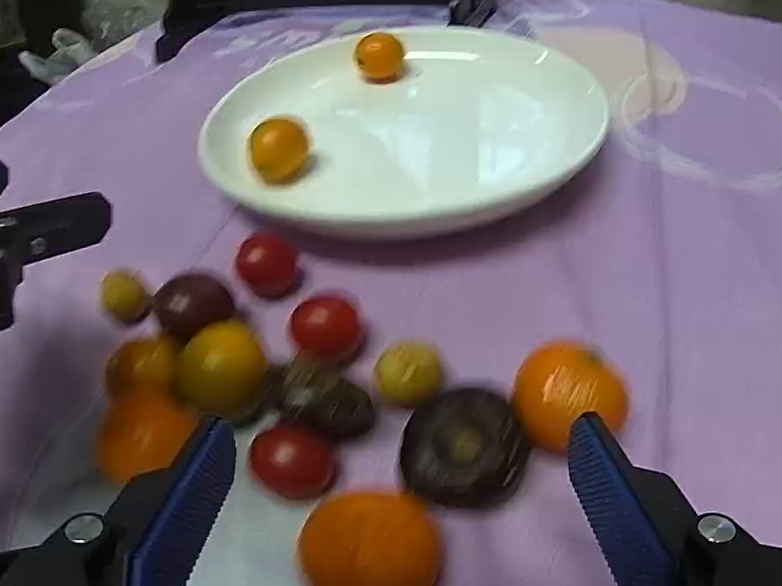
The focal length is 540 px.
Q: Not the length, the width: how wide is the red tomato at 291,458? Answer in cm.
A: Around 3.0 cm.
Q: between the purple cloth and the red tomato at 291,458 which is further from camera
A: The purple cloth.
